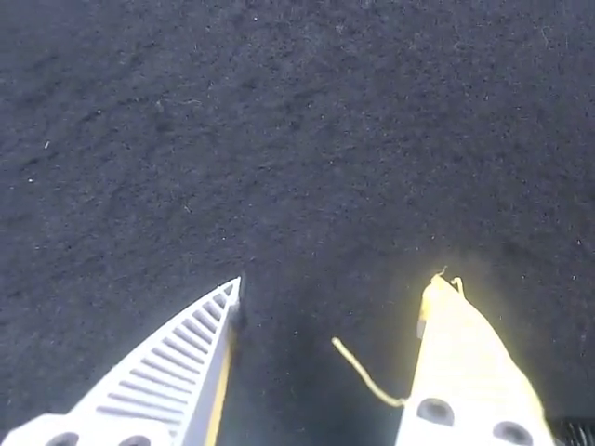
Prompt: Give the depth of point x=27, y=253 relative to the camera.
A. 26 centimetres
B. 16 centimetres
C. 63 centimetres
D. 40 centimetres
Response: B. 16 centimetres

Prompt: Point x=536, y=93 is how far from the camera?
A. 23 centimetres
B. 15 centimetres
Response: A. 23 centimetres

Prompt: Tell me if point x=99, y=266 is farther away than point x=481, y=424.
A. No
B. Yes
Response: B. Yes

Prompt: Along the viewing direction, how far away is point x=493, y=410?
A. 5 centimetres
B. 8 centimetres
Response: B. 8 centimetres

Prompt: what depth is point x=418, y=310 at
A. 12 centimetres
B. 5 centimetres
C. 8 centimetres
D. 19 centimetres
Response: D. 19 centimetres

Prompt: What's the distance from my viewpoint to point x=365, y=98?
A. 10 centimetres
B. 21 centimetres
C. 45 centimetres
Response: B. 21 centimetres

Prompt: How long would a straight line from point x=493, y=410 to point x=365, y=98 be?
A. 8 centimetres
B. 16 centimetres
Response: B. 16 centimetres

